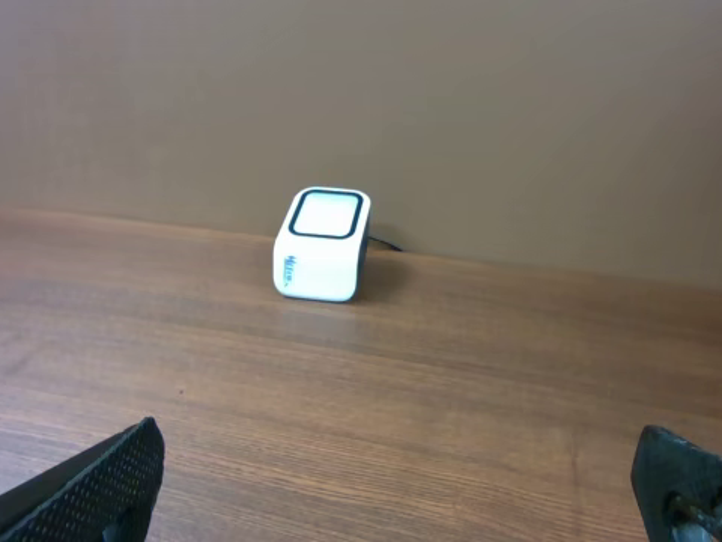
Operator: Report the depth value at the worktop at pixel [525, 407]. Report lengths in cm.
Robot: 37.4
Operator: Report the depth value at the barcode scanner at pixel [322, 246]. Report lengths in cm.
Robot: 51.0
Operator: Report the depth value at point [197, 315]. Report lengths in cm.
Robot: 49.6
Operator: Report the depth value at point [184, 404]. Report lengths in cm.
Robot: 37.8
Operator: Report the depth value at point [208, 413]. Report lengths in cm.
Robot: 36.9
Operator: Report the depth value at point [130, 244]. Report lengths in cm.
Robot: 65.4
